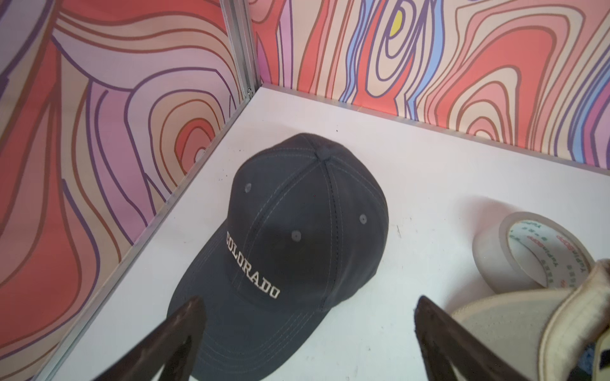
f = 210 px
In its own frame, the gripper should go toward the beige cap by twenty-one centimetres to the right and eleven centimetres down.
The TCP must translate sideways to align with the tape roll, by twenty-nine centimetres to the right.
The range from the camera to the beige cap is twenty centimetres.
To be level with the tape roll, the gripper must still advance fifteen centimetres.
